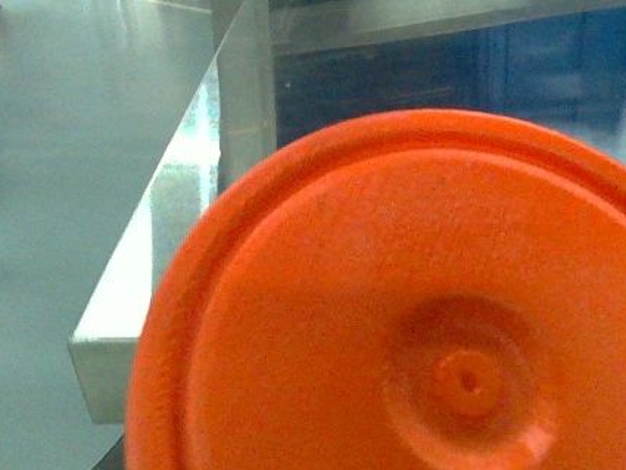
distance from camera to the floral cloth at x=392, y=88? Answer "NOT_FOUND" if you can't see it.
NOT_FOUND
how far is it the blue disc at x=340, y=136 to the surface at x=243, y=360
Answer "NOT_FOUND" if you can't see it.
NOT_FOUND
